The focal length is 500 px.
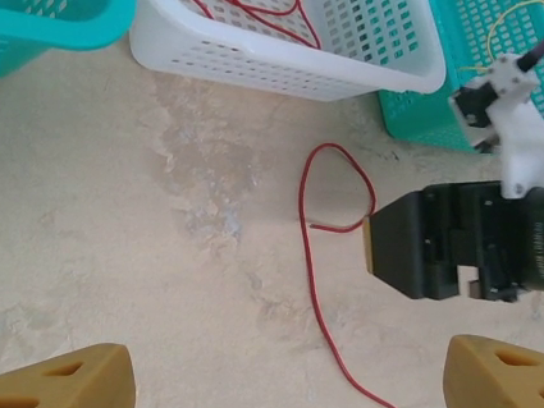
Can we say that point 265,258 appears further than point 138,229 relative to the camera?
Yes

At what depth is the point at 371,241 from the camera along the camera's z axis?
0.304 metres

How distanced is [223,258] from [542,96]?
1.493 feet

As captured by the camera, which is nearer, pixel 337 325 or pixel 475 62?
pixel 337 325

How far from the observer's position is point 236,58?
0.323 m

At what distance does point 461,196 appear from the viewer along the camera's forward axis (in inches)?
10.25

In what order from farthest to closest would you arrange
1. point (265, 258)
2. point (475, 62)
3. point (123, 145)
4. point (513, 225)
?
point (475, 62) > point (265, 258) > point (123, 145) > point (513, 225)

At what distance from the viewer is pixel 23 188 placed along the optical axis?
286mm

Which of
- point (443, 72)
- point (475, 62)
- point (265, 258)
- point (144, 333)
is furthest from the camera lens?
point (475, 62)

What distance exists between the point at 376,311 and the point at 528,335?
0.235 meters

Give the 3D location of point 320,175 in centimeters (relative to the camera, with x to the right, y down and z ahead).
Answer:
(4.2, -2.4, 43.0)

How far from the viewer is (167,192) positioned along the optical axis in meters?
0.339

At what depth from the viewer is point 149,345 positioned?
0.992ft

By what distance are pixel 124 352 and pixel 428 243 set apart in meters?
0.213

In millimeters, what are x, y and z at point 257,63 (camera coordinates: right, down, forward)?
(-9, -96, 335)

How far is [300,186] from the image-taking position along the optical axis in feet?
1.350

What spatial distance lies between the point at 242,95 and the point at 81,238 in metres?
0.176

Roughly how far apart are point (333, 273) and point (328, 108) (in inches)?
6.15

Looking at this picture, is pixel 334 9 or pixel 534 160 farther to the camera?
pixel 334 9

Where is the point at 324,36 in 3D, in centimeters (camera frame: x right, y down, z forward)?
(5.0, -16.1, 47.0)

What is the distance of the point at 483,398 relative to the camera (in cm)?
7.8

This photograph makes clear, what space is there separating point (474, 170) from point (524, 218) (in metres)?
0.353

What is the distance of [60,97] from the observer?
0.313 metres
